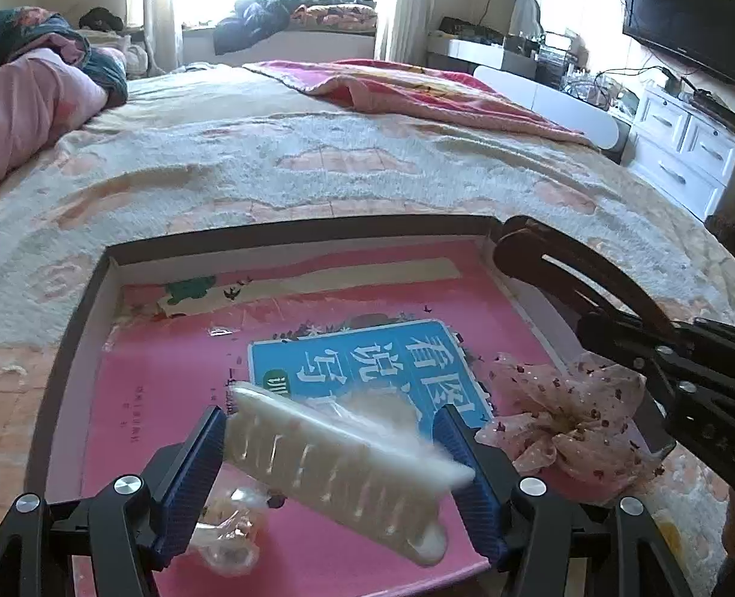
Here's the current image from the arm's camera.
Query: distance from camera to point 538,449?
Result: About 147 mm
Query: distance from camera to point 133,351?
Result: About 185 mm
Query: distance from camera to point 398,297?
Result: About 252 mm
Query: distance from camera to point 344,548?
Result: About 125 mm
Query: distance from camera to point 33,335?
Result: About 184 mm
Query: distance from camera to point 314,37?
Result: About 2138 mm
